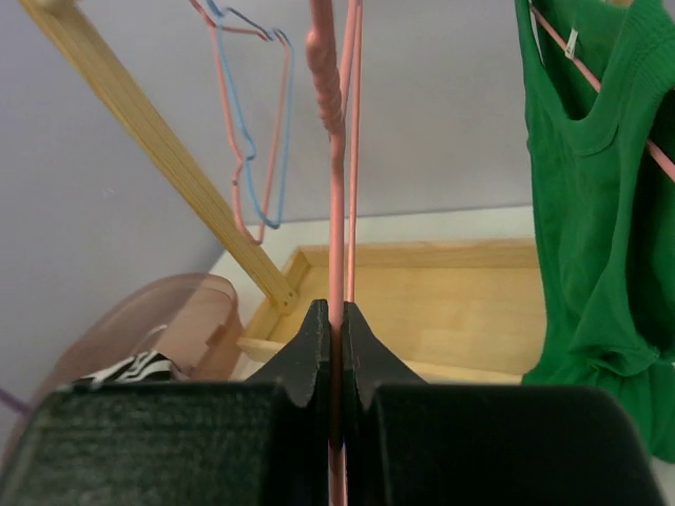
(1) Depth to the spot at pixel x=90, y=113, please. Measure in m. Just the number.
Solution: 0.814
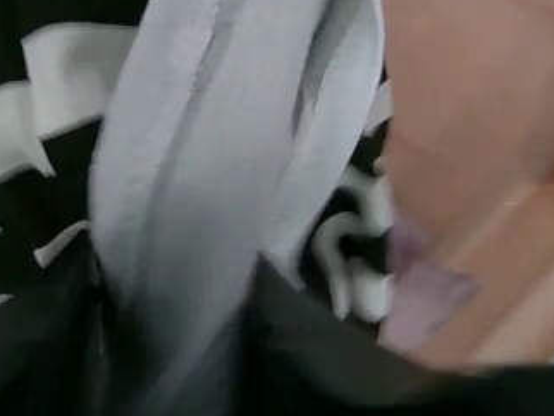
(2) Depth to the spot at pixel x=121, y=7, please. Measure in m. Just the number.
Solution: 0.131
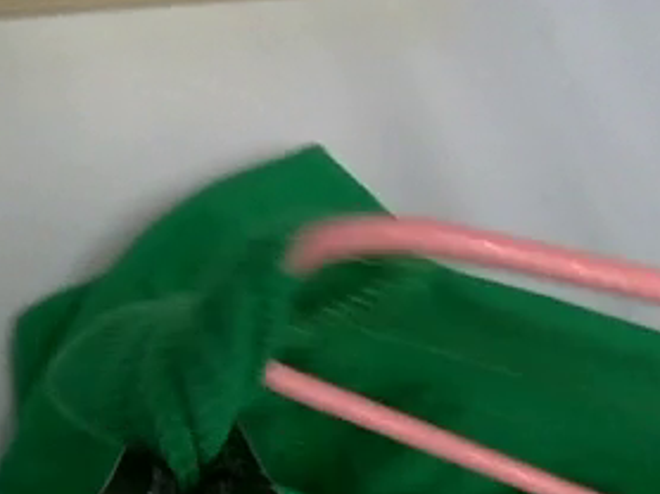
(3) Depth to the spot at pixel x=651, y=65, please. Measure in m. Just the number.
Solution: 0.689
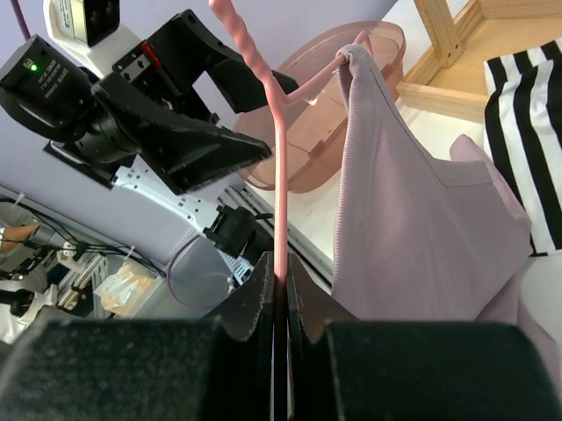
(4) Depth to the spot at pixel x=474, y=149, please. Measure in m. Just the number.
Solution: 0.497
